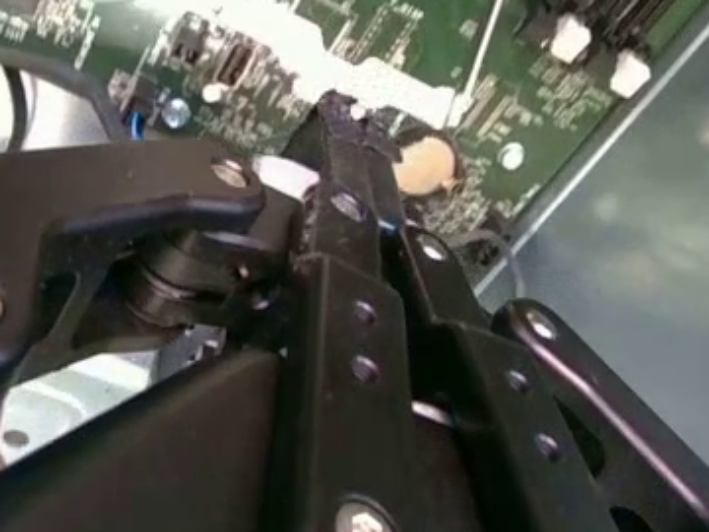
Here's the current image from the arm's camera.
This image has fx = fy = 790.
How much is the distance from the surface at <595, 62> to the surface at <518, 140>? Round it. approximately 4 cm
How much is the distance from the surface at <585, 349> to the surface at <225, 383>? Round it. approximately 6 cm
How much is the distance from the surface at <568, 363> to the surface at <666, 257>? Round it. approximately 10 cm
